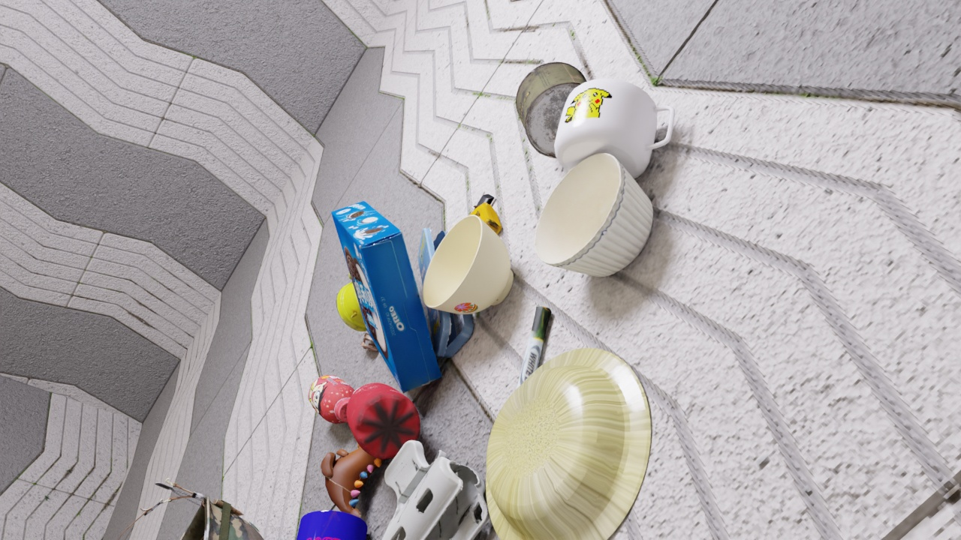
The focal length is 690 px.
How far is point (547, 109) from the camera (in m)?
0.762
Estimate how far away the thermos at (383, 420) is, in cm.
85.2
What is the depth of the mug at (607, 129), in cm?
66.9
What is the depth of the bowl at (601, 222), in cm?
64.4
